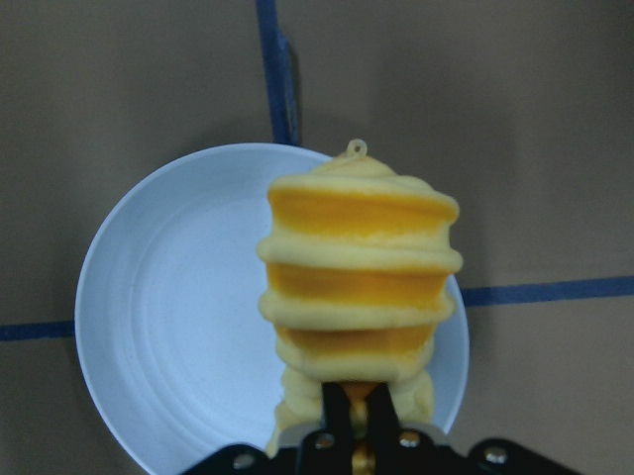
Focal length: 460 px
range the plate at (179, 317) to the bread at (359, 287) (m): 0.163
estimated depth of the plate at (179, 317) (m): 0.263
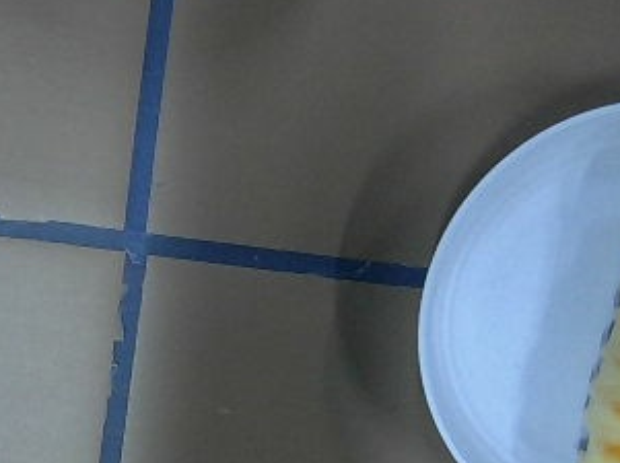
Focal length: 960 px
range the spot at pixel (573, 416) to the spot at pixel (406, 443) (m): 0.079
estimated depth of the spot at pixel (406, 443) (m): 0.459
